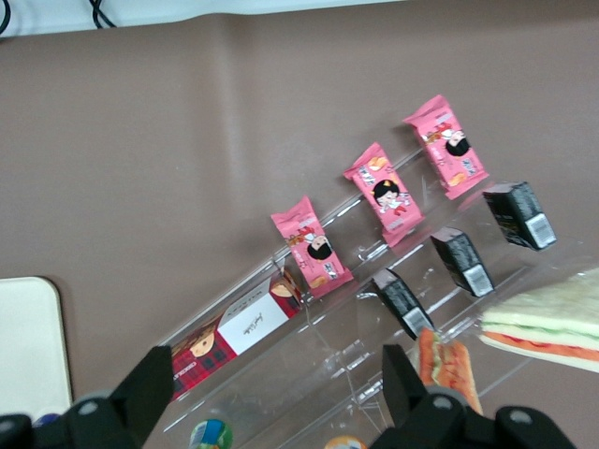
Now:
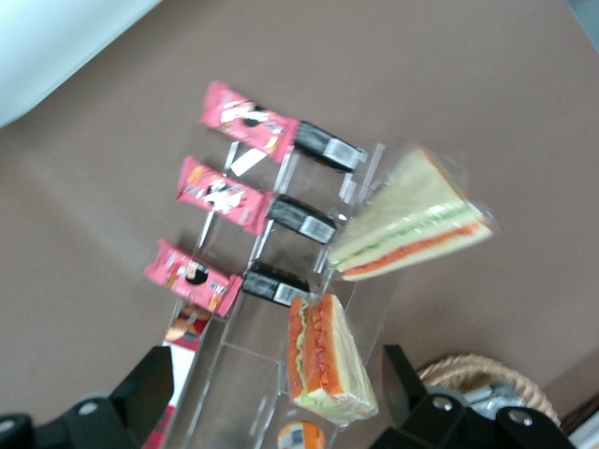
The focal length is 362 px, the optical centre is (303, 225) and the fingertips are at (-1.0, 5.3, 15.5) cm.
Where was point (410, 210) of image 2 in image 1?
out of view
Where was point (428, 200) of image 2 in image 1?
out of view
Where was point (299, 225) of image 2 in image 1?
[467, 268]
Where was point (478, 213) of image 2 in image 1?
out of view
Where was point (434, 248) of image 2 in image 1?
out of view
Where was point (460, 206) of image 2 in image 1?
out of view
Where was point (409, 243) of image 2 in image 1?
[589, 349]
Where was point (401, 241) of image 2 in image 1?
[584, 344]
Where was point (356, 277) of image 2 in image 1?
[497, 344]
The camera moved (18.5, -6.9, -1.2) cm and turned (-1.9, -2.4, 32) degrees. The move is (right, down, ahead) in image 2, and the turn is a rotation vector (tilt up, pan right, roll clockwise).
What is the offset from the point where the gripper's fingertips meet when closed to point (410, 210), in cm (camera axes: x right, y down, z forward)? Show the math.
Match in image 1: out of view, so can't triangulate
Depth ≈ 29.9 cm
Right of the camera = (x - centre x) · depth / focal length = (410 - 303) · 29.9 / 362 = 8.8 cm
Down from the camera = (y - centre y) · depth / focal length = (210 - 225) · 29.9 / 362 = -1.2 cm
From the fingertips = (right, down, depth) - fingertips = (8.8, -1.2, 29.9) - (-1.0, 5.3, 15.5) = (9.8, -6.5, 14.4) cm
Between the fingers? no
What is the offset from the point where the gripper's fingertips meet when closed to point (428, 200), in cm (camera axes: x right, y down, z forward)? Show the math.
Match in image 1: out of view, so can't triangulate
Depth ≈ 29.0 cm
Right of the camera = (x - centre x) · depth / focal length = (428 - 303) · 29.0 / 362 = 10.0 cm
Down from the camera = (y - centre y) · depth / focal length = (200 - 225) · 29.0 / 362 = -2.0 cm
From the fingertips = (right, down, depth) - fingertips = (10.0, -2.0, 29.0) - (-1.0, 5.3, 15.5) = (11.0, -7.3, 13.5) cm
Between the fingers? no
